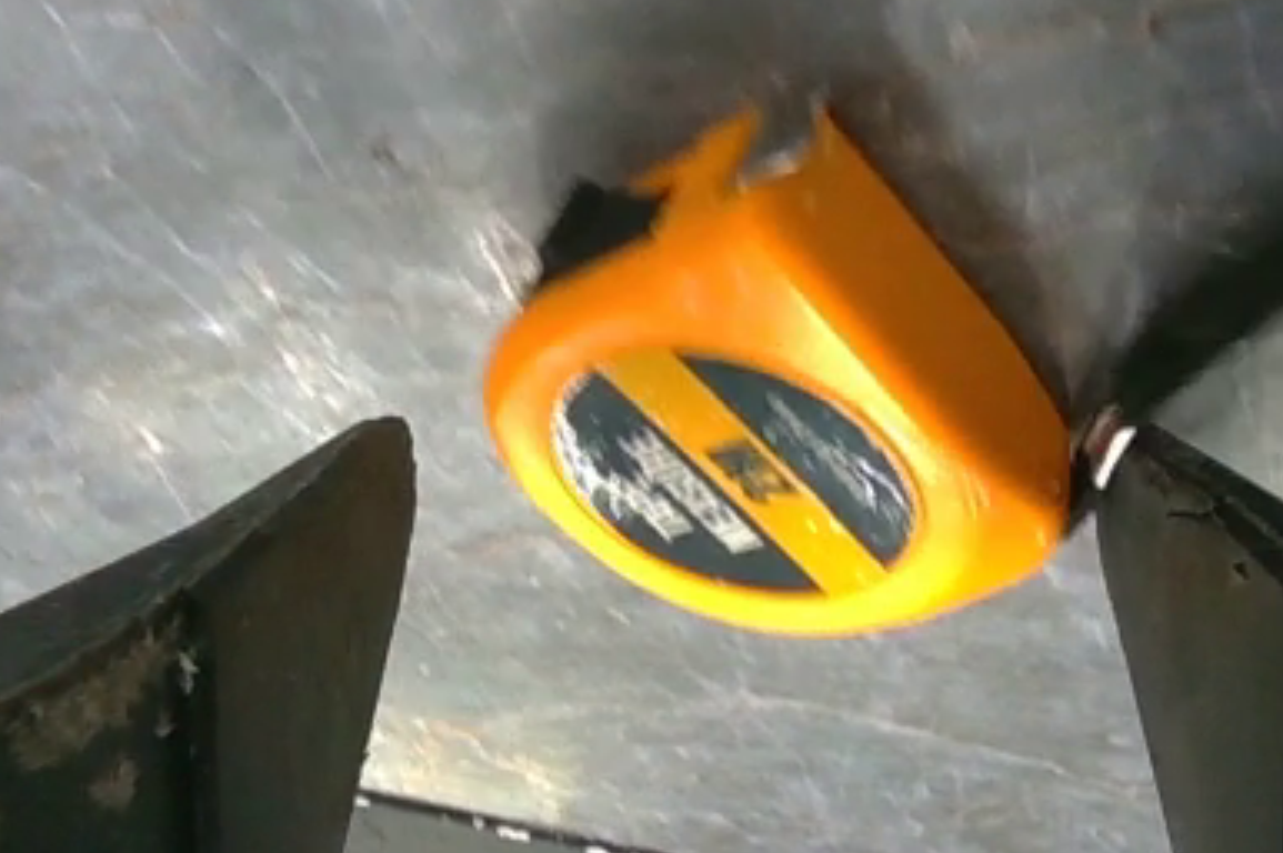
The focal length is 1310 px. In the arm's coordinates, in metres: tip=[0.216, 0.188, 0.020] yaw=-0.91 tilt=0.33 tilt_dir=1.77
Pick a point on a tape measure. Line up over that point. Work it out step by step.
Tape measure: at (778, 401)
Going straight down, the gripper lands at: (752, 452)
Gap right in the picture: about 0.005 m
Gap up in the picture: about 0.018 m
Picture right, in the arm's axes = (cos(yaw), sin(yaw)) = (cos(-0.91), sin(-0.91)) = (0.614, -0.790)
Picture up, in the arm's axes = (-sin(yaw), cos(yaw)) = (0.790, 0.614)
Move = gap right * picture right + gap up * picture up = 0.005 * (0.614, -0.790) + 0.018 * (0.790, 0.614) = (0.017, 0.007) m
Goal = tip + move = (0.216, 0.188) + (0.017, 0.007) = (0.233, 0.195) m
Distance to move = sqrt(0.017^2 + 0.007^2) = 0.018 m
Lined up already (within 0.02 m)? 0.018 < 0.02, so yes
